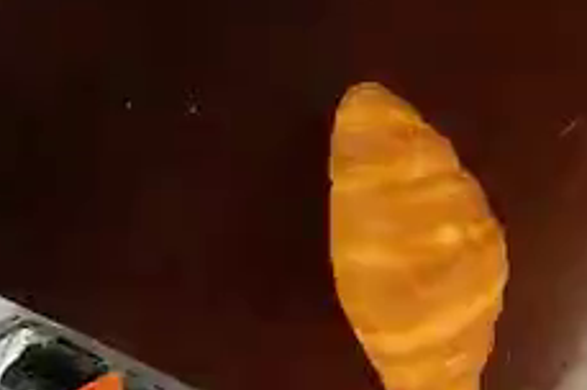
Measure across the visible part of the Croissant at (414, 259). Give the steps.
Actual span ~ 6.6 cm
Edges: (331, 262), (506, 257)
Span in the image = sqrt((506 - 331)**2 + (262 - 257)**2) = 175 px
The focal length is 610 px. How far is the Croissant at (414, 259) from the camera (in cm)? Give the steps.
Depth = focal length * actual span / span in the image = 610 * 6.6 / 175 = 23.0 cm
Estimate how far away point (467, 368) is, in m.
0.24
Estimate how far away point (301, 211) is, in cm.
25.7
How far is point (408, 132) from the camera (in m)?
0.23
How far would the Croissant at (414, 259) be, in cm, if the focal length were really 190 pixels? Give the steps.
Depth = focal length * actual span / span in the image = 190 * 6.6 / 175 = 7.2 cm
